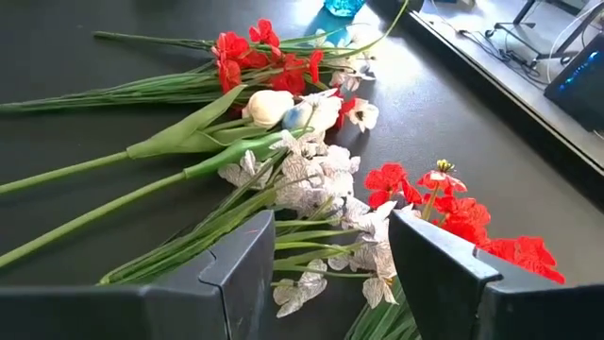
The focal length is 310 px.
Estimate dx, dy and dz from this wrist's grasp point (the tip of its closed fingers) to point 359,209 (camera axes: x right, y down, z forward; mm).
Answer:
(21, 6, 82)

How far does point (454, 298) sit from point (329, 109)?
0.558ft

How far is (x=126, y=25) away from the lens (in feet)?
1.08

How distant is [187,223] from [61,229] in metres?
0.07

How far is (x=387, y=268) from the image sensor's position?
16.7 cm

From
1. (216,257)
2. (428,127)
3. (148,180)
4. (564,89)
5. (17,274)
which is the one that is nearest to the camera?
(216,257)

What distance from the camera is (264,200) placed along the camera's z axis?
0.634 ft

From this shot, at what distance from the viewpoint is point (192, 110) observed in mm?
268

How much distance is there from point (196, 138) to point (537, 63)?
3.42 m

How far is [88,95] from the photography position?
242 mm

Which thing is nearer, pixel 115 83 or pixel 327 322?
pixel 327 322

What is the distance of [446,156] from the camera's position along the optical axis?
1.001 ft

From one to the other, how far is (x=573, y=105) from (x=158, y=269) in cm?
307.9

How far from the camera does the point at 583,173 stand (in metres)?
0.33

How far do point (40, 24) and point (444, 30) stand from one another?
318.1 centimetres

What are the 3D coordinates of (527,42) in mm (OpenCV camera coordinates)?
(2046, -1200, 2842)

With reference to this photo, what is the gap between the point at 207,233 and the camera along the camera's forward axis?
0.578 ft

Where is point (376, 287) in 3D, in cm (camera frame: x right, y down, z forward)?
(3.8, 6.5, 17.1)

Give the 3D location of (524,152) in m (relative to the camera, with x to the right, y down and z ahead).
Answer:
(0.242, -0.020, 0.341)

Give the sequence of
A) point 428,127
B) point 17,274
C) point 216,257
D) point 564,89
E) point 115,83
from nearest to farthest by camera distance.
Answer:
point 216,257 < point 17,274 < point 115,83 < point 428,127 < point 564,89

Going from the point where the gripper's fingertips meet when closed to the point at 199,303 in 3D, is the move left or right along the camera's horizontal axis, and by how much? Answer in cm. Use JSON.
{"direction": "left", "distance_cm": 2.7}

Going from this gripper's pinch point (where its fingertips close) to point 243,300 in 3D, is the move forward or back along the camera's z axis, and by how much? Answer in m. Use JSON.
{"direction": "back", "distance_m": 0.039}

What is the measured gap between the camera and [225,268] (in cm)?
6.4

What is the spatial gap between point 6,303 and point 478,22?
3957mm

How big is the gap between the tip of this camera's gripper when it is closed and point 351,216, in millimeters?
87

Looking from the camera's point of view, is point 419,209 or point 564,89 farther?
point 564,89
